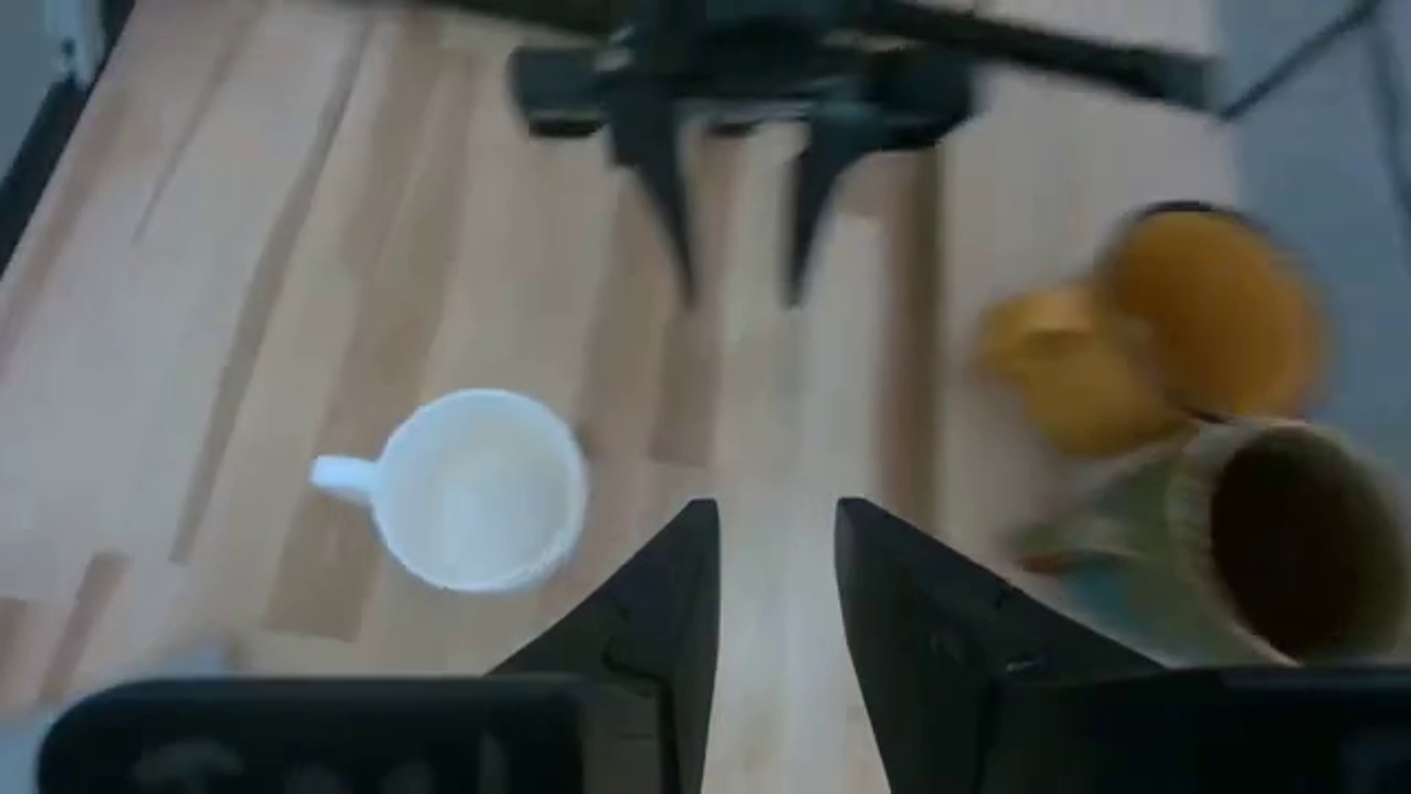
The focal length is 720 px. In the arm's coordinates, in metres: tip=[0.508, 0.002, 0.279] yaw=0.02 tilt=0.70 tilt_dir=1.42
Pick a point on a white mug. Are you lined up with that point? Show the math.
White mug: pixel (472, 488)
Where the gripper would land if lowered straight down: (646, 611)
Offset right in the image ≈ -0.081 m
Offset up in the image ≈ 0.046 m
Image right, in the arm's axes = (cos(yaw), sin(yaw)) = (cos(0.02), sin(0.02)) = (1.000, 0.020)
Image up, in the arm's axes = (-sin(yaw), cos(yaw)) = (-0.020, 1.000)
Move = offset right × image right + offset up × image up = -0.081 × (1.000, 0.020) + 0.046 × (-0.020, 1.000) = (-0.082, 0.044) m
Goal = tip + move = (0.508, 0.002) + (-0.082, 0.044) = (0.426, 0.046) m
Distance to move = √((-0.082)² + 0.044²) = 0.093 m
Lined up (within 0.02 m)? 0.093 ≥ 0.02, so no
